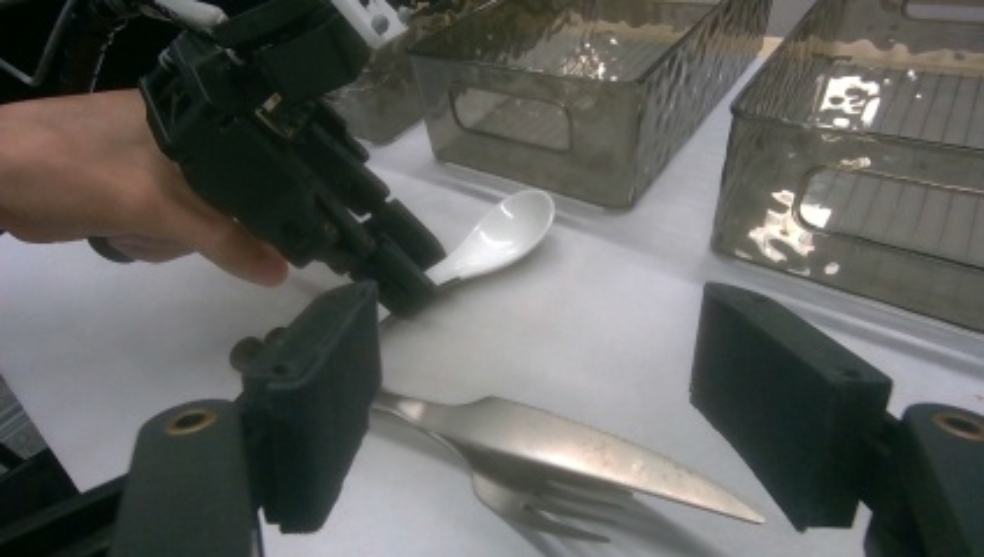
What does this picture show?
A person's hand with a black mechanical device holds a white spoon on a white surface, near a knife, a fork and clear grey bins, with black gripper jaws in the foreground.
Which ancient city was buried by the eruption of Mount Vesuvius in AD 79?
Pompeii was buried by the eruption of Mount Vesuvius in AD 79.
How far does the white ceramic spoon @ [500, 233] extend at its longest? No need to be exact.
about 68 mm
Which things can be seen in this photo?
Spoon, knife, fork, clear grey bins, a hand, black mechanical grippers
